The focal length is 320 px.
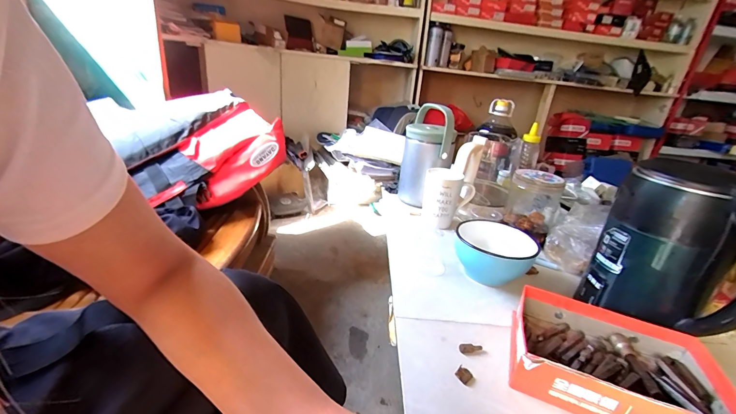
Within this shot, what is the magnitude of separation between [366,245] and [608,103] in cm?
198.5

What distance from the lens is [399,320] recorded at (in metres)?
0.462

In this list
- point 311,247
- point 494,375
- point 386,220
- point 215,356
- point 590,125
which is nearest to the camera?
point 215,356

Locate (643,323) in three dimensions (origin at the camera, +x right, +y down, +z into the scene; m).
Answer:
(0.363, 0.154, 0.426)

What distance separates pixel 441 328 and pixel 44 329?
0.455 m

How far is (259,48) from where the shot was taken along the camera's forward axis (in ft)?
5.450

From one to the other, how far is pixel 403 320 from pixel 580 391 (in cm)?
21.3

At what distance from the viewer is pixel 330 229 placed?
164.8cm

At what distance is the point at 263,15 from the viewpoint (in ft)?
5.862

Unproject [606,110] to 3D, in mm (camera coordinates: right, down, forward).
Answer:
(1621, -655, 2202)

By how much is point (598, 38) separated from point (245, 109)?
86.33 inches

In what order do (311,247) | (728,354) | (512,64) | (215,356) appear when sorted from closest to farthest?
(215,356), (728,354), (311,247), (512,64)

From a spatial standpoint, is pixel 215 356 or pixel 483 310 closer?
pixel 215 356

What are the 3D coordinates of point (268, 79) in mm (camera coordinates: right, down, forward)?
(-531, -681, 1725)

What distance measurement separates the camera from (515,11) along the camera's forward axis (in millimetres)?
2034

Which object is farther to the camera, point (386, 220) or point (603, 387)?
point (386, 220)

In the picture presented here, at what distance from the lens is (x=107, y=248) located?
0.268 meters

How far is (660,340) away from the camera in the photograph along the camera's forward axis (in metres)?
0.423

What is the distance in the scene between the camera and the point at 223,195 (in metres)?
0.923

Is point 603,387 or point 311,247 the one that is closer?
point 603,387

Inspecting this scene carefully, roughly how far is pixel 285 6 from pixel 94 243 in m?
1.934

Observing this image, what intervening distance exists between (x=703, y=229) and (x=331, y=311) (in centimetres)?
93.6

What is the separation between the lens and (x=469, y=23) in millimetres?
1937
